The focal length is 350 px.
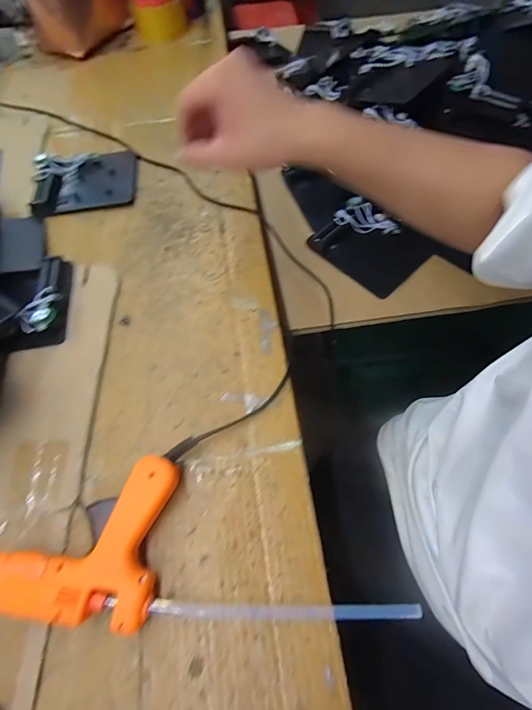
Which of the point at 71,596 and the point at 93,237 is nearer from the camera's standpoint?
the point at 71,596

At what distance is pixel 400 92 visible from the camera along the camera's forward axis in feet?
1.713

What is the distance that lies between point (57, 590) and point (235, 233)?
0.375 meters

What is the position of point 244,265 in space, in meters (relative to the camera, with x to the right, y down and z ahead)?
(-0.025, -0.102, 0.405)

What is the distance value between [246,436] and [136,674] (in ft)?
0.579

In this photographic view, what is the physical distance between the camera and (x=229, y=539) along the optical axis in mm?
265

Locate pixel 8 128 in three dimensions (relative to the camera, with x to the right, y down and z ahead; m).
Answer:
(-0.409, -0.360, 0.577)

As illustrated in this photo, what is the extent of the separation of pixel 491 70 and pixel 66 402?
0.697 meters

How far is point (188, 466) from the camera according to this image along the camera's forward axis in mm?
298

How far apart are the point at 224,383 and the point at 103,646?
0.693ft

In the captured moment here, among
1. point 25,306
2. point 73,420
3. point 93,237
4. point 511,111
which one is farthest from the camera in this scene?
point 511,111

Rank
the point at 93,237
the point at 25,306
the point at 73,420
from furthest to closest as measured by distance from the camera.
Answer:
the point at 93,237
the point at 25,306
the point at 73,420

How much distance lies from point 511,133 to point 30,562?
73.3 centimetres

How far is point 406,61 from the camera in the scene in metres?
0.546

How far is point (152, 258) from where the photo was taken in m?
0.419

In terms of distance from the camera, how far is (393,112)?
51.7 centimetres

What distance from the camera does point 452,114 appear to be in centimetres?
50.8

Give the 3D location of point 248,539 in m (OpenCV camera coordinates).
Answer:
(-0.013, 0.143, 0.268)

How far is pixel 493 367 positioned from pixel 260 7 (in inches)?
73.05

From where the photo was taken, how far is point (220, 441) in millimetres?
305

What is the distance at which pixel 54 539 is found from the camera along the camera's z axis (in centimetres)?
27.1

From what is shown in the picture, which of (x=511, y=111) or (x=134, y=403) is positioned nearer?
(x=134, y=403)

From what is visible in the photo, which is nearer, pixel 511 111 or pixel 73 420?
pixel 73 420
